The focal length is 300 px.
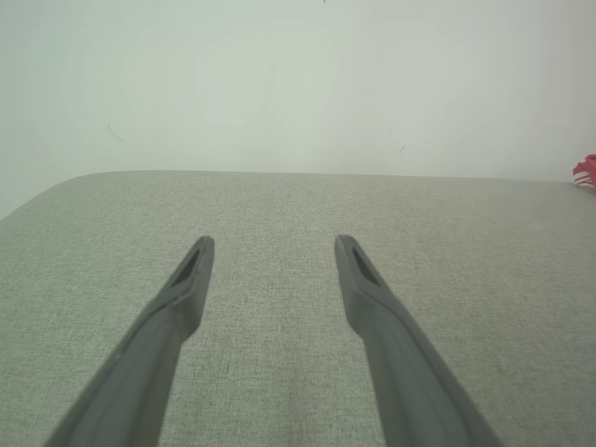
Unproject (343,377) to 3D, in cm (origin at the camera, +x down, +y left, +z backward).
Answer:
(9.7, -2.9, -18.6)

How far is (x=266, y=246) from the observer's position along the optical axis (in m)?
0.284

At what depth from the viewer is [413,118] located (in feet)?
2.016

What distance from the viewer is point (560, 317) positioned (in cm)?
23.5

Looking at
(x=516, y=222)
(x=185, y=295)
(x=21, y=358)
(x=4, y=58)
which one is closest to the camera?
(x=185, y=295)

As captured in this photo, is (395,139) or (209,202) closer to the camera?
(209,202)

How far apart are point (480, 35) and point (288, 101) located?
0.354 meters

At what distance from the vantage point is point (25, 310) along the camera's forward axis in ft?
0.686

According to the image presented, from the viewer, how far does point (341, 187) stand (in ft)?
1.384

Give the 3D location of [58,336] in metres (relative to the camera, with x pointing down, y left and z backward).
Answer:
(0.080, 0.170, -0.192)

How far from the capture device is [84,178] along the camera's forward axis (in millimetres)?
451

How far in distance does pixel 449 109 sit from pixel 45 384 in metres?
0.711

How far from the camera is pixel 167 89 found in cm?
55.5

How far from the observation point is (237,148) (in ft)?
2.025

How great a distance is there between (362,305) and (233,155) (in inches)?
23.03

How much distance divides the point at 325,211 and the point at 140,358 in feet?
0.969

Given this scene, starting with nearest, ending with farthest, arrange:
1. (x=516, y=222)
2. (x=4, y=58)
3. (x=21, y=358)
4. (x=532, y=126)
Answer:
1. (x=21, y=358)
2. (x=516, y=222)
3. (x=4, y=58)
4. (x=532, y=126)

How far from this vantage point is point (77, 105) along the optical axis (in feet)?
1.812

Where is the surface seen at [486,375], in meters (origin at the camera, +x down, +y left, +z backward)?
(0.097, -0.121, -0.195)

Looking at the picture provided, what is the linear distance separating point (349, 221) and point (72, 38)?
0.590 metres

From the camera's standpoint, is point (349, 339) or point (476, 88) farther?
point (476, 88)

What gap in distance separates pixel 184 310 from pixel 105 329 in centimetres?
16.8
